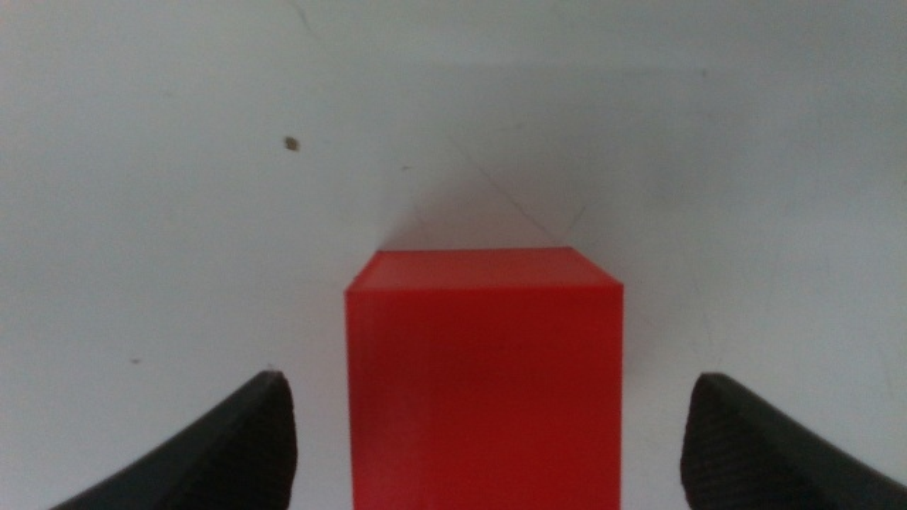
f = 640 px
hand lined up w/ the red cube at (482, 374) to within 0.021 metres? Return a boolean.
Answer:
true
